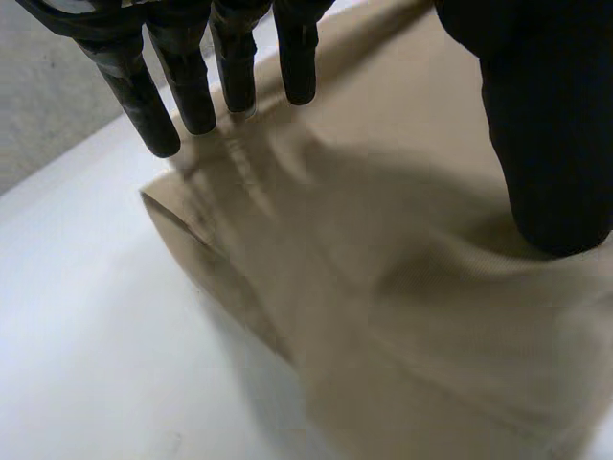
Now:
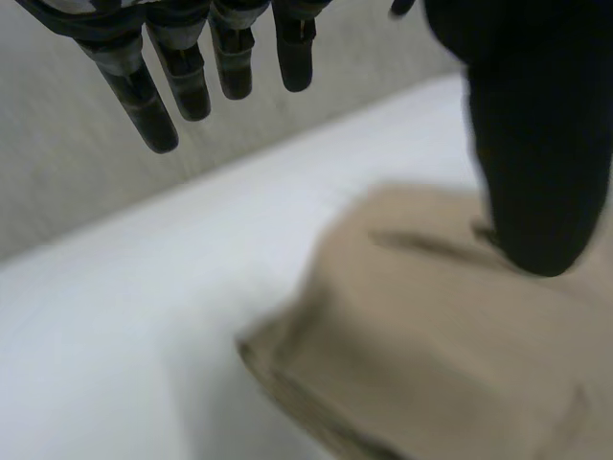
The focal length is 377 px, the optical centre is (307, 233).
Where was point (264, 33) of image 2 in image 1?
out of view
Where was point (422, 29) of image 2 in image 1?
out of view
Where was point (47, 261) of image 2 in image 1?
[88, 150]
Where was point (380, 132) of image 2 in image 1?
out of view
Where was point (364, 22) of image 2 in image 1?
out of view
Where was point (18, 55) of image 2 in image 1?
out of view
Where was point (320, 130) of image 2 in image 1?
out of view
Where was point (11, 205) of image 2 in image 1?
[36, 99]
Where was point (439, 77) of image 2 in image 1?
out of view
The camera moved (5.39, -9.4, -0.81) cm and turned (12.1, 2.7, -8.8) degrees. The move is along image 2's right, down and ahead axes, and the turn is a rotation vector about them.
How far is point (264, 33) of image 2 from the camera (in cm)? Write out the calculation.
Same point in image 1: out of view, so can't triangulate
Depth ≈ 66.0 cm
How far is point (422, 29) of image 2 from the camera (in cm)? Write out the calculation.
Same point in image 1: out of view, so can't triangulate
Depth ≈ 83.6 cm
